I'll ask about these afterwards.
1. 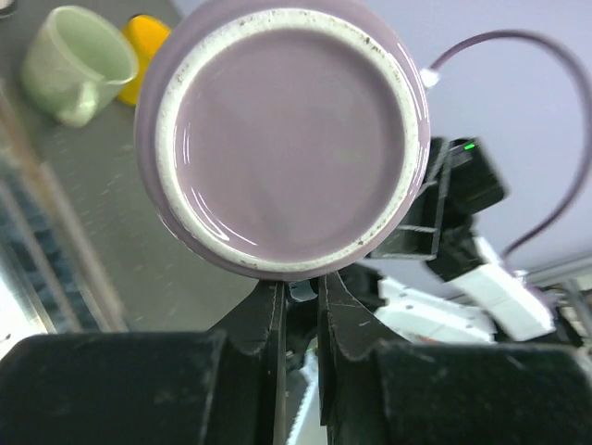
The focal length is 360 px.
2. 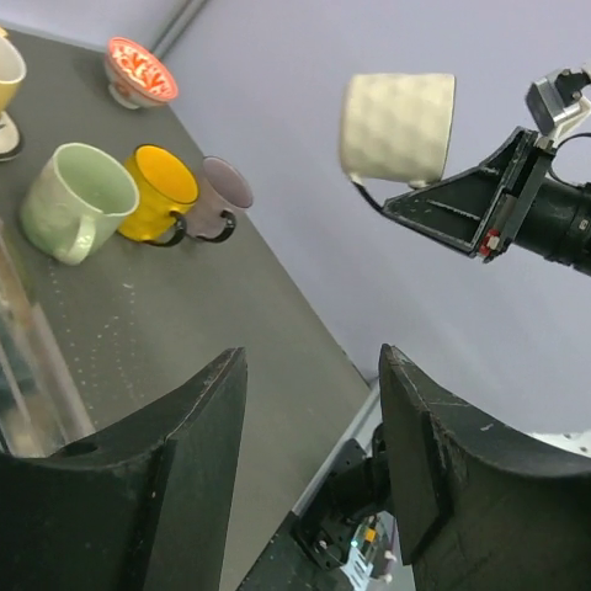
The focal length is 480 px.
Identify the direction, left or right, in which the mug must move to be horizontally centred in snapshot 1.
Right
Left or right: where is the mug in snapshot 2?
Right
